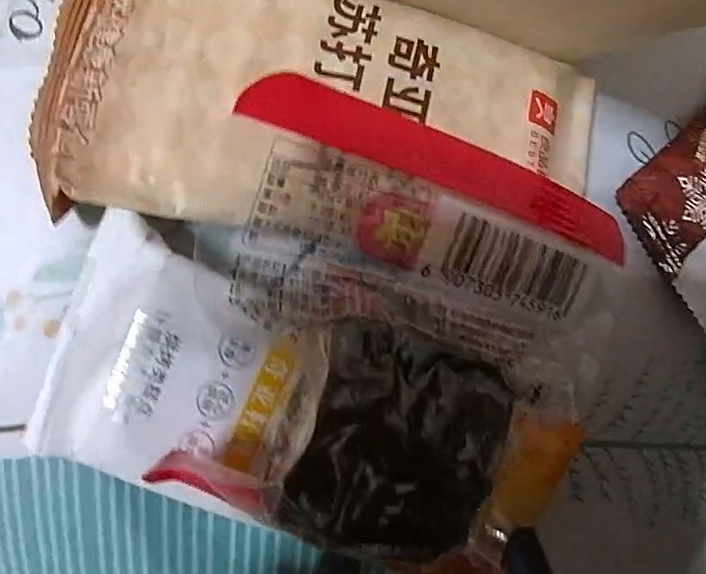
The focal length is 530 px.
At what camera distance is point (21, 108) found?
94 mm

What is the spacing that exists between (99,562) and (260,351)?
0.07 m

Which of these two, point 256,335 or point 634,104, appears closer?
point 256,335

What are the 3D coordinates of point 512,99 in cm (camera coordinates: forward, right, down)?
(10.5, 3.2, -4.1)

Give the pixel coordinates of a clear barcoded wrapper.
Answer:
(409, 244)

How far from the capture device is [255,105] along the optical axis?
3.58 inches

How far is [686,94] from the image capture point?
13.0 centimetres

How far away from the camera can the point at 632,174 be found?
124 mm

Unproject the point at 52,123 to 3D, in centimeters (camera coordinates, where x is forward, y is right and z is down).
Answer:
(8.4, -5.5, -3.3)

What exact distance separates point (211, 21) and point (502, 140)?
2.46 inches

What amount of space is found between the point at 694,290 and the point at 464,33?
0.280ft

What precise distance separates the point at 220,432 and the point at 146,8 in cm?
8.1

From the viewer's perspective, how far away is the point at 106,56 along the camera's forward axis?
86mm

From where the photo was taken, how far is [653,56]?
4.97 inches

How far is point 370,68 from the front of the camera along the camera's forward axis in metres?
0.10

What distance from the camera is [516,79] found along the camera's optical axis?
10.5 cm

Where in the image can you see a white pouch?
(126, 364)

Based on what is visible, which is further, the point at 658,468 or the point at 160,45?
the point at 658,468
